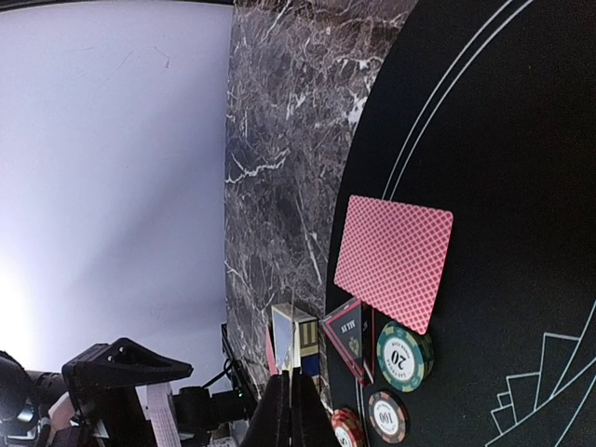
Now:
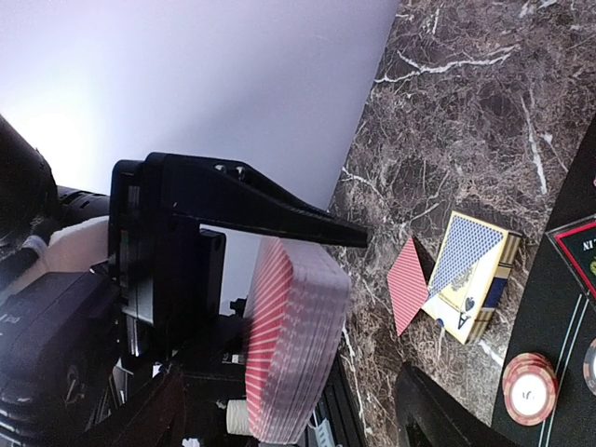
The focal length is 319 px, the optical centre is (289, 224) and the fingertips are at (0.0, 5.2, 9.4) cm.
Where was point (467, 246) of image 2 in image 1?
[283, 334]
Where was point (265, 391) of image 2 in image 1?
out of view
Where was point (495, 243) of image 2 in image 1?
[294, 332]
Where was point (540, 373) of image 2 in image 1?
[343, 426]
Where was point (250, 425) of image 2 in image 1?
out of view
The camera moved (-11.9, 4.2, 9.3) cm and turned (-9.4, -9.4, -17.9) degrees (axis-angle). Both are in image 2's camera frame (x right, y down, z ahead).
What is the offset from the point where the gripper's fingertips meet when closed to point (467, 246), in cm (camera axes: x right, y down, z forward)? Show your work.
Match in image 1: (283, 334)
Lens distortion: too large to triangulate
Depth by eye: about 22.1 cm
Right of the camera: about 13.8 cm
Down from the camera: about 1.7 cm
Offset = (right, down, depth) - fingertips = (13.8, 1.7, 22.1) - (0.0, 5.2, 9.4) = (13.8, -3.5, 12.7) cm
Between the fingers? no
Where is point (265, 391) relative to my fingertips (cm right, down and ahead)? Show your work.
Match in image 1: out of view, so can't triangulate
Depth by eye: about 8.6 cm
Right of the camera: about -0.7 cm
Down from the camera: about 5.0 cm
Offset = (right, down, depth) - fingertips = (-0.7, 5.0, 8.6) - (0.0, 5.2, 9.4) = (-0.7, -0.2, -0.8) cm
Between the fingers? yes
